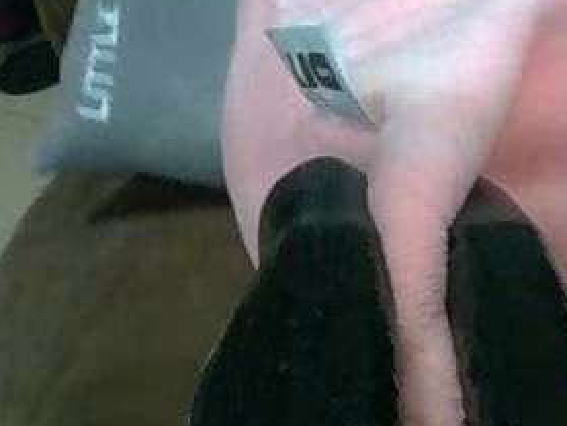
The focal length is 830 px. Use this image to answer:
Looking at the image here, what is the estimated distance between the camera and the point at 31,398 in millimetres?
496

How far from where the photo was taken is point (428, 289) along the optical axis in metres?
0.075

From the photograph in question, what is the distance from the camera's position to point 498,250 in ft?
0.236

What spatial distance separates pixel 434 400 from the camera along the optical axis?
0.230 feet

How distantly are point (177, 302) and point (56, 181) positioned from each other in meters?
0.245

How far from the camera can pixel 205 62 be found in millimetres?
495

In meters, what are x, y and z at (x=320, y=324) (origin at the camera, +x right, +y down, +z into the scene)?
(0.003, 0.008, 0.065)

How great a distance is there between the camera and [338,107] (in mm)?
100

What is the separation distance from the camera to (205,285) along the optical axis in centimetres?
49.3

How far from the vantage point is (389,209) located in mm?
78

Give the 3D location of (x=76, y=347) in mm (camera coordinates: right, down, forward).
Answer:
(-120, 78, 502)

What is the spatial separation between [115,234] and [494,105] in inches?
19.62

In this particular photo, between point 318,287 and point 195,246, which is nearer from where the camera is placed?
point 318,287

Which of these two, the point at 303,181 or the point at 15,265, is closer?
the point at 303,181

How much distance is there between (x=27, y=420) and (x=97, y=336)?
5.8 cm

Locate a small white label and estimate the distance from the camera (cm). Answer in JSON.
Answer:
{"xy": [320, 72], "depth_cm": 10.1}

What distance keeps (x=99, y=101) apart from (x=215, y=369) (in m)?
0.474

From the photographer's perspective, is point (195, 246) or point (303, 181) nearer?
point (303, 181)
